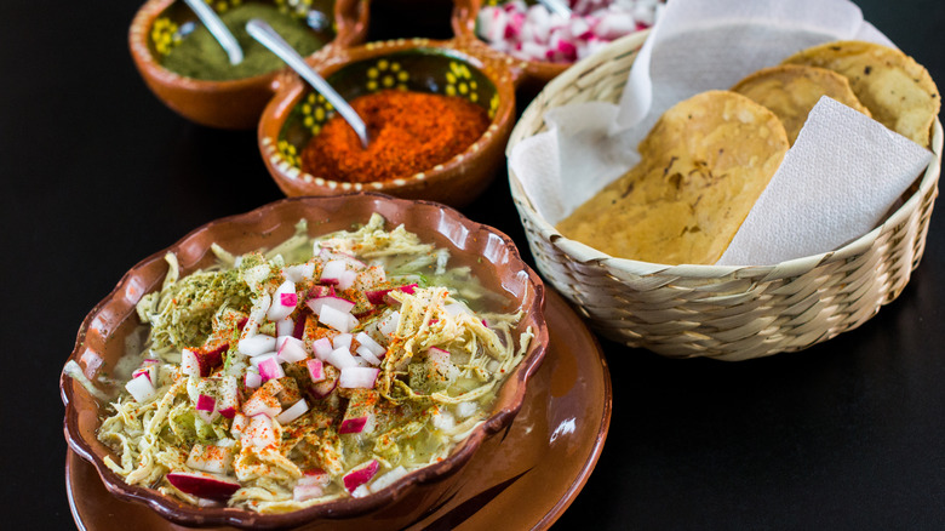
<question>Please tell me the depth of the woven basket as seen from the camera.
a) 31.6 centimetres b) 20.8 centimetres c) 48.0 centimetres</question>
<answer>c) 48.0 centimetres</answer>
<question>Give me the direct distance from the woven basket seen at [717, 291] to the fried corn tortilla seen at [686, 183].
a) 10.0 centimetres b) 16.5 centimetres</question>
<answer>a) 10.0 centimetres</answer>
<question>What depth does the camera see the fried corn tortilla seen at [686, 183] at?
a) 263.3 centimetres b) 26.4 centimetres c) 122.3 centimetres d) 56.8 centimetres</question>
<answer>d) 56.8 centimetres</answer>
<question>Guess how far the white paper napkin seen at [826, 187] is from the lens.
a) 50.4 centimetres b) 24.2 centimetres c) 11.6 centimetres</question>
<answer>a) 50.4 centimetres</answer>
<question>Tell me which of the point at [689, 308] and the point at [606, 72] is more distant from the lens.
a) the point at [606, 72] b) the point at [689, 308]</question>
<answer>a) the point at [606, 72]</answer>
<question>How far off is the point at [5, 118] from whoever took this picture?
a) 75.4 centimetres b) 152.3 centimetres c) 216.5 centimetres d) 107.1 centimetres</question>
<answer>a) 75.4 centimetres</answer>
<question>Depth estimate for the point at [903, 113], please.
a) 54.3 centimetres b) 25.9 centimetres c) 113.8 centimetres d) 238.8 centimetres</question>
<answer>a) 54.3 centimetres</answer>
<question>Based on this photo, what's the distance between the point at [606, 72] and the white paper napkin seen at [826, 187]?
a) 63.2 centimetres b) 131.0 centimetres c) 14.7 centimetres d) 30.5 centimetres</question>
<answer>c) 14.7 centimetres</answer>
